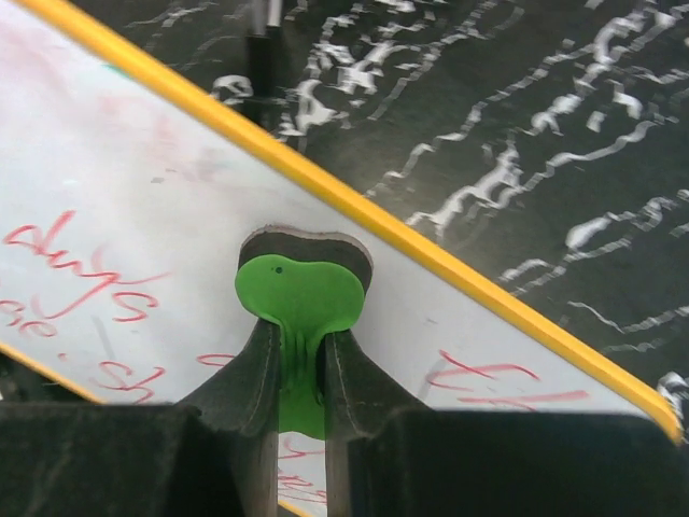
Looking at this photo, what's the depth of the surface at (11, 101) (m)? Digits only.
0.13

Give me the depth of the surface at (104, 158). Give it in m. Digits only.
0.14

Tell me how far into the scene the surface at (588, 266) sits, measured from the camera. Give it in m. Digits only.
0.28

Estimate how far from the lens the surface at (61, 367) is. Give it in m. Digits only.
0.23

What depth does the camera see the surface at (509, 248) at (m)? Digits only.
0.28

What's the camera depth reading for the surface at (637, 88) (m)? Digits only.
0.28

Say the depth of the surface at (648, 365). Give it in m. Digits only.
0.28

